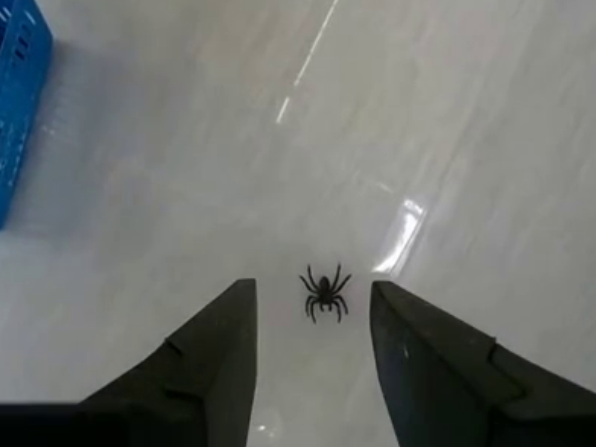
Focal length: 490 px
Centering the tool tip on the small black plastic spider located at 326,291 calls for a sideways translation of 0.02 metres to the right.
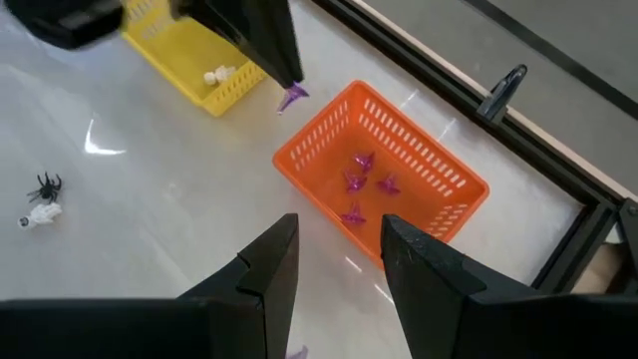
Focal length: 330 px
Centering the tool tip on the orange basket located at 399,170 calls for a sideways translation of 0.07 metres to the right.
